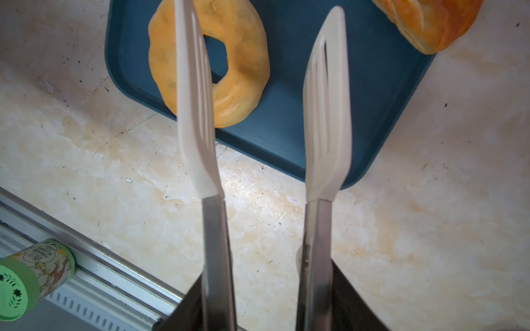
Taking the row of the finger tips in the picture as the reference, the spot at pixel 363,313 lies below it.
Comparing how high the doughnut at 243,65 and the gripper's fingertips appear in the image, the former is higher.
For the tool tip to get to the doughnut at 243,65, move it 17 mm left, 85 mm up and 102 mm forward.
